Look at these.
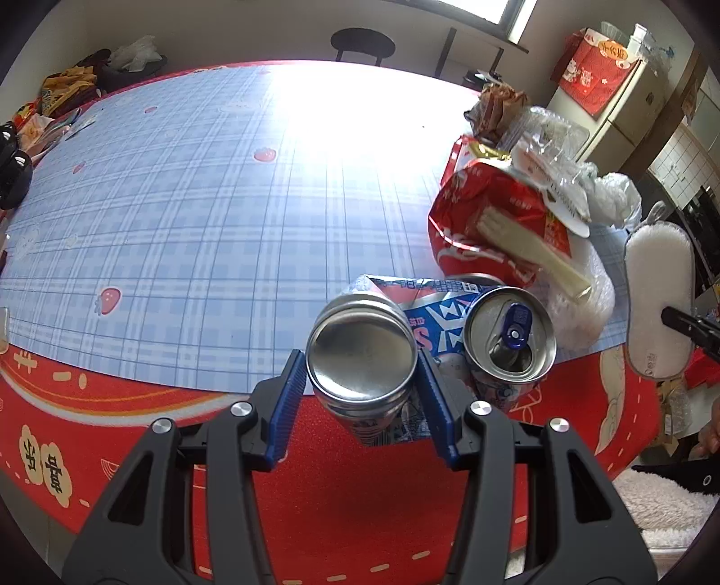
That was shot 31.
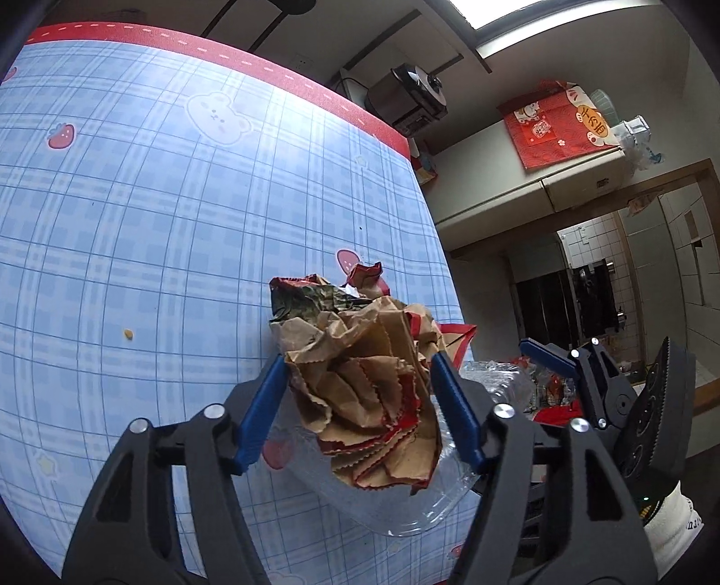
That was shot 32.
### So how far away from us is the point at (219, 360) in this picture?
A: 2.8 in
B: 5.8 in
B

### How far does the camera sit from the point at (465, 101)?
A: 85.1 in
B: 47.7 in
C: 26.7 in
B

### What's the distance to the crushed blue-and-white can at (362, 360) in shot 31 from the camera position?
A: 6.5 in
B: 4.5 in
B

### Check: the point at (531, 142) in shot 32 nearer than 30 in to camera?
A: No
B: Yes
A

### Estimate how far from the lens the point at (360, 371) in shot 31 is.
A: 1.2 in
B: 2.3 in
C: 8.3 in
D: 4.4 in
D

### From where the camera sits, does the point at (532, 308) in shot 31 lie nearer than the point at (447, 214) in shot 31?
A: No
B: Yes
B

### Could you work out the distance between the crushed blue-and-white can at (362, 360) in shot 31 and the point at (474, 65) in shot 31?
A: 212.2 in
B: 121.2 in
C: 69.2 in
C

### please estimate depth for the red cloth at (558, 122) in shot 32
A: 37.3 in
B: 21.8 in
A

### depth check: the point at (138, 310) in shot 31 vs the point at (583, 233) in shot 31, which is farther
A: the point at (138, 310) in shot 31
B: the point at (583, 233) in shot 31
B

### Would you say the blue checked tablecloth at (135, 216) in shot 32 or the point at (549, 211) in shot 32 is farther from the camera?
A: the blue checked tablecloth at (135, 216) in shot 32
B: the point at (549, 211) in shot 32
B

